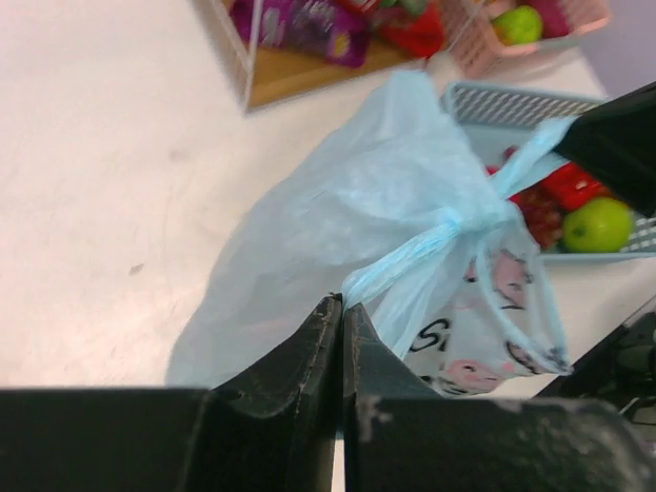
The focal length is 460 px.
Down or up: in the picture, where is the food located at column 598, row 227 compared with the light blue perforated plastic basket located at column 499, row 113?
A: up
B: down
B
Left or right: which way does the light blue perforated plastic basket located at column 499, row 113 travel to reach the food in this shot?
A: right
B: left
A
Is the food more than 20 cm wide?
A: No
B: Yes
A
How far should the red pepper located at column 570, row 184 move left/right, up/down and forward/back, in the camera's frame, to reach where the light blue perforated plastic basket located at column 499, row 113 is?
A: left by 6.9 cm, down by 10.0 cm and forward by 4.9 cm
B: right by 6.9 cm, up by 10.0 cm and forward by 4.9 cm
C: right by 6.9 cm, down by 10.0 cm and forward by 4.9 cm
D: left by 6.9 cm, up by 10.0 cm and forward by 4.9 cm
D
